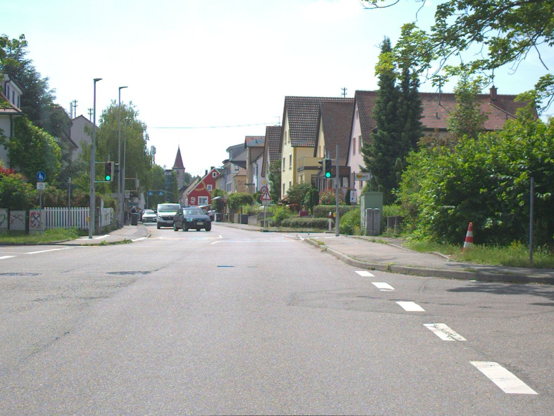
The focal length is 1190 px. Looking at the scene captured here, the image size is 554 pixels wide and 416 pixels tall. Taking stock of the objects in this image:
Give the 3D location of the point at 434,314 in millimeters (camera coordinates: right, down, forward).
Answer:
(2036, 1369, 15377)

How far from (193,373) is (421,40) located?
15630mm

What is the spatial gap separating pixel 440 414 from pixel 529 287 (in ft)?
37.8

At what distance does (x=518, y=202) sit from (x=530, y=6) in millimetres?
6380

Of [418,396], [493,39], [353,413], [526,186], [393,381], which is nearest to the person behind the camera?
[353,413]

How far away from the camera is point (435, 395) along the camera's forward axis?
9.07 m

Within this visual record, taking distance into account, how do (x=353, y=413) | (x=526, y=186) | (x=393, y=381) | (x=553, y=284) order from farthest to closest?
(x=526, y=186) > (x=553, y=284) > (x=393, y=381) > (x=353, y=413)

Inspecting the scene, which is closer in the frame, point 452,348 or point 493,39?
point 452,348

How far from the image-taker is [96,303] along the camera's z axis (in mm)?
15738

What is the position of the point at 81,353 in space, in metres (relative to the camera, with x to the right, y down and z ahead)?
(-1.81, 1.34, 10.98)

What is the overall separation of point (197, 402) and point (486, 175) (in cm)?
2211

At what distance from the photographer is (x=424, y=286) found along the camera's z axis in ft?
64.4

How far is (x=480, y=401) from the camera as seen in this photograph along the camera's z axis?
878 cm

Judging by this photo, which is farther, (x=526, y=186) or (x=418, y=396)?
(x=526, y=186)

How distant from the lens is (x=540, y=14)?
2342 cm

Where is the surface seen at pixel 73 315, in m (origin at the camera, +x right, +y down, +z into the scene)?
(-2.44, 1.28, 14.23)

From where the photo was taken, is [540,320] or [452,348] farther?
[540,320]

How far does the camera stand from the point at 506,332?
523 inches

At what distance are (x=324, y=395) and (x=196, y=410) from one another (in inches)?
45.1

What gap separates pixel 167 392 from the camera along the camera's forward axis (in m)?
8.93

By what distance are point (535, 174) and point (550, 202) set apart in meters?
0.79

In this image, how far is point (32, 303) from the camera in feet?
52.7

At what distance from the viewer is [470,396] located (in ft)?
29.9
